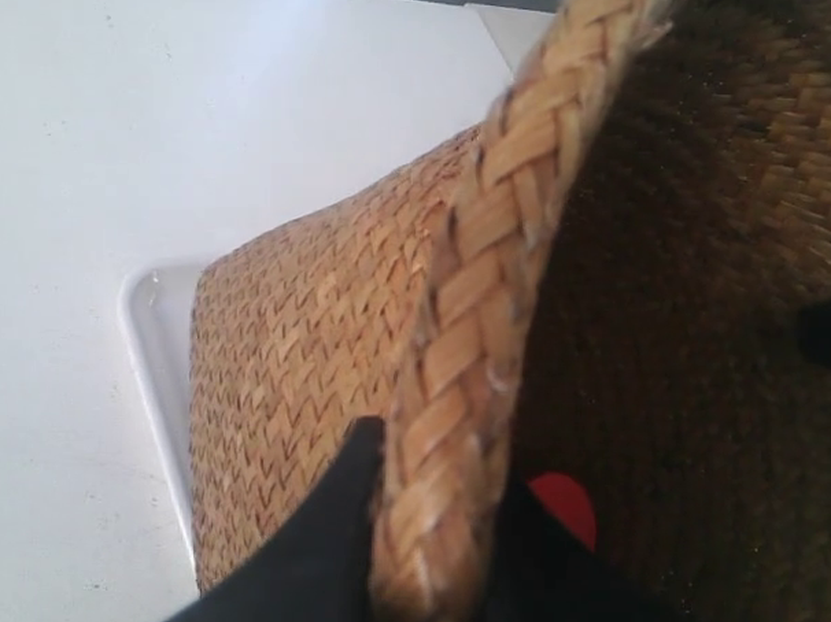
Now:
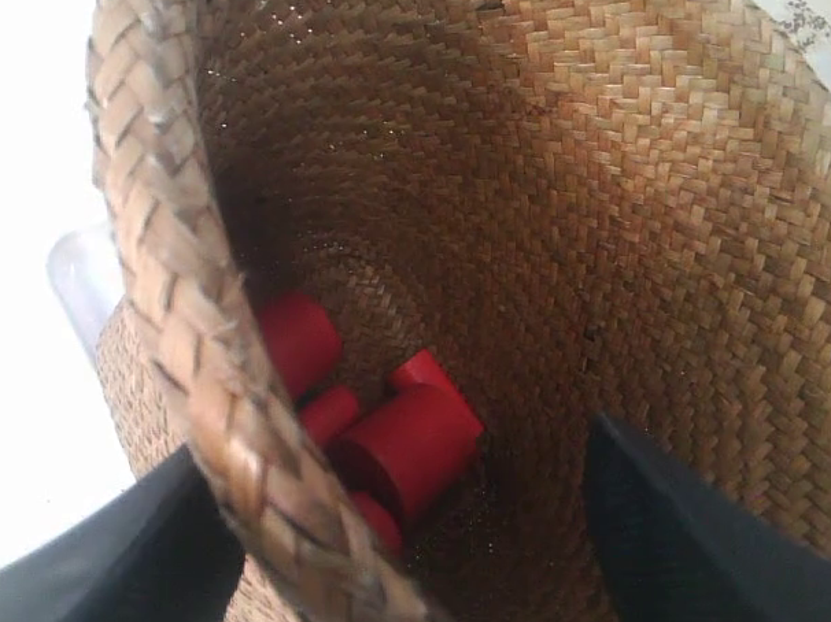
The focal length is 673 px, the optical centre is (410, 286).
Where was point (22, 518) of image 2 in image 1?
[79, 507]
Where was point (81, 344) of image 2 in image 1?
[154, 368]
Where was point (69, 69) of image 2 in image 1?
[183, 142]
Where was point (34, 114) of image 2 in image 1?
[150, 173]
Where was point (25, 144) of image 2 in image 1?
[139, 196]
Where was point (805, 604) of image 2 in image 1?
on the gripper
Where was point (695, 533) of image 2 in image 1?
on the gripper
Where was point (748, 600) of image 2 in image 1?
on the gripper
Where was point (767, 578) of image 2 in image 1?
on the gripper
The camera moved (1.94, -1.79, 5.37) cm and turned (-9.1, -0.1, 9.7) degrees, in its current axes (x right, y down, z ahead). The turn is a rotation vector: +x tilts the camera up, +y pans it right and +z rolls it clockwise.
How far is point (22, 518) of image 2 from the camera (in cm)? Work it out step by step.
Match in image 1: (79, 507)
Lens distortion: small
Corrected for the turn = (79, 507) rotated by (9.1, 0.1, -9.7) degrees = (126, 443)
Parallax in x = 126 − 22 = 104 px
Pixels from centre = 126 − 410 = -284 px
Depth = (focal length × move right − pixels from centre × move ahead) / parallax = (673 × 1.94 − (-284) × 5.37) / 104 = (1305.62 − (-1525.08)) / 104 = 2830.7 / 104 = 27.2 cm
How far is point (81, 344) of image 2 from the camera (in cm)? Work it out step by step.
Match in image 1: (154, 368)
Lens distortion: small
Corrected for the turn = (154, 368) rotated by (9.1, 0.1, -9.7) degrees = (167, 302)
Parallax in x = 167 − 81 = 86 px
Pixels from centre = 167 − 410 = -243 px
Depth = (focal length × move right − pixels from centre × move ahead) / parallax = (673 × 1.94 − (-243) × 5.37) / 86 = (1305.62 − (-1304.91)) / 86 = 2610.53 / 86 = 30.4 cm
